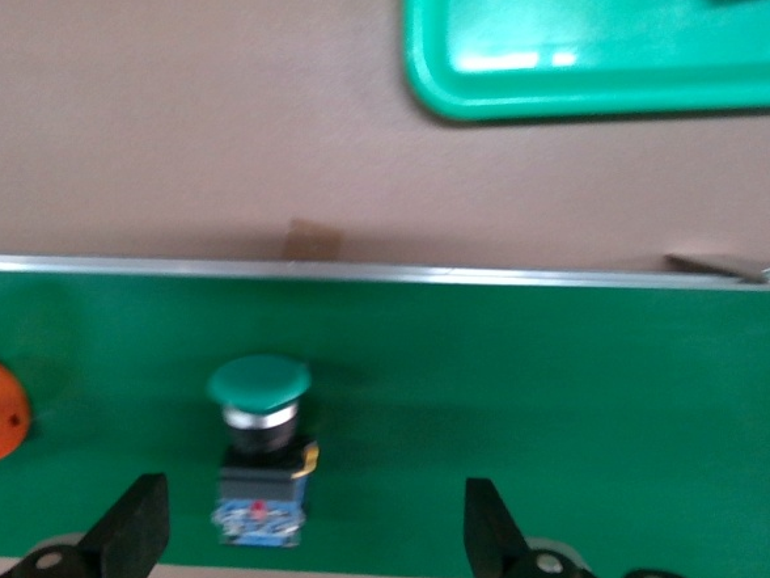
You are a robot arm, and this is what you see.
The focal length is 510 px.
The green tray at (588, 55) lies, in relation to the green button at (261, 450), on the right side of it in the image.
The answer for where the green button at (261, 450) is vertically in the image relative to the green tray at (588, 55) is down.
